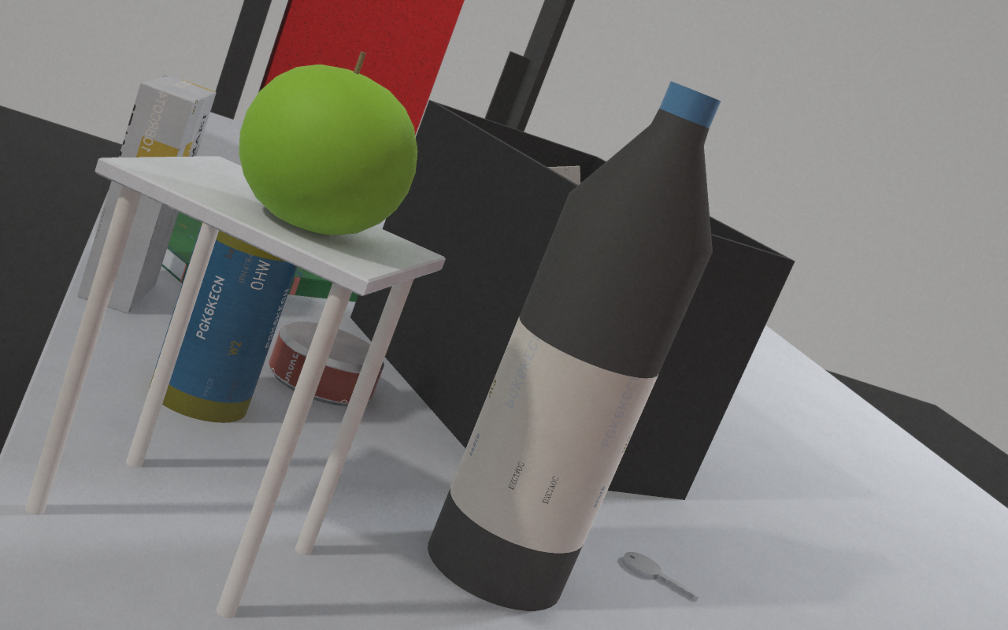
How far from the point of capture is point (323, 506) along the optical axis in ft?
2.00

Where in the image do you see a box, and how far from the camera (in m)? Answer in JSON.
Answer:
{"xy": [150, 133], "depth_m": 0.820}

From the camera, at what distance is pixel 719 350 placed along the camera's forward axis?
883 millimetres

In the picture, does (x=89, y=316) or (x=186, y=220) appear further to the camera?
(x=186, y=220)

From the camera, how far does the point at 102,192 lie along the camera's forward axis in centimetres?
423.2

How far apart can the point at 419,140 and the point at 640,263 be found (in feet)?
1.52

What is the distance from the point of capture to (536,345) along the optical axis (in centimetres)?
62.1

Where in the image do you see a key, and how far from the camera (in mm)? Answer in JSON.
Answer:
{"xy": [653, 572], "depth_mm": 762}

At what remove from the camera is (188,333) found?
0.72 meters

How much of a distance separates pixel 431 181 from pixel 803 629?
1.577ft

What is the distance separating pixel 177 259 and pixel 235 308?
0.991 ft

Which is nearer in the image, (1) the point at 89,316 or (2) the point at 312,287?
(1) the point at 89,316

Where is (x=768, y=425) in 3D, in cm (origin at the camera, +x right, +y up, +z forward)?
(30.4, -12.7, 127.6)

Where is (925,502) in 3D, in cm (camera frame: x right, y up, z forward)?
(46.4, -20.6, 122.0)

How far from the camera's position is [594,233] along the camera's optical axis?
1.968 feet

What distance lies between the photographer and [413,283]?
97.3 cm

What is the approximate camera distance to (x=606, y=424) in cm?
62.2

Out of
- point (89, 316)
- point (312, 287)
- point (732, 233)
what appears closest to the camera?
point (89, 316)

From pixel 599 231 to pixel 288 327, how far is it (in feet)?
1.13
